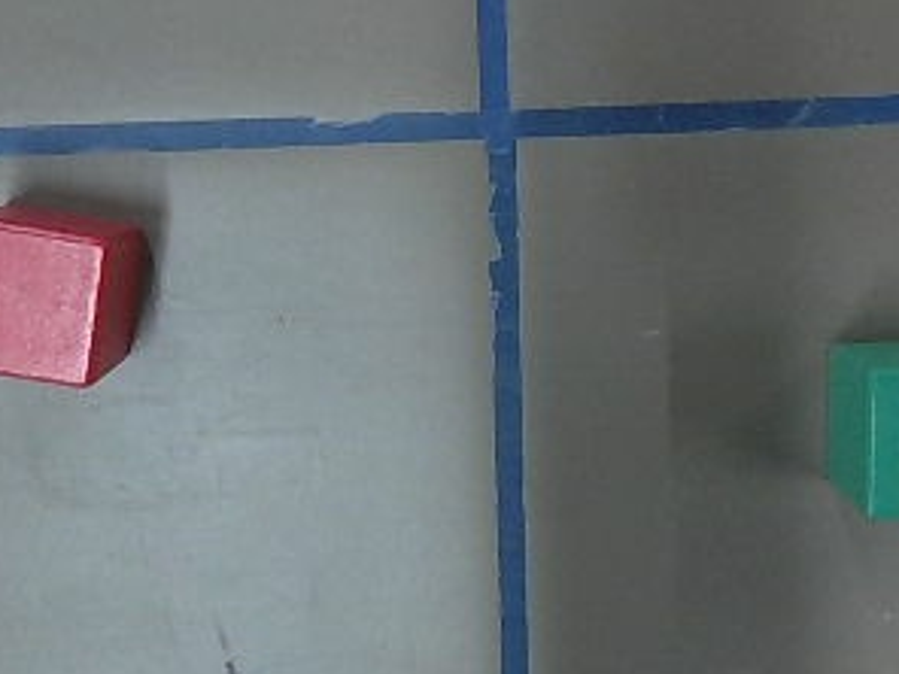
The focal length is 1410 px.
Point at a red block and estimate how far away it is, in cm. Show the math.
Pixel: (47, 286)
Opposite edges: (32, 376), (56, 214)
Span in the image = sqrt((56 - 32)**2 + (376 - 214)**2) = 164 px
True span ~ 5.2 cm
Distance from the camera = focal length * true span / span in the image = 1410 * 5.2 / 164 = 44.7 cm
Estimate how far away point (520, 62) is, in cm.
47.6
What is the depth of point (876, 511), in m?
0.448
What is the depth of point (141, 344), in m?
0.493
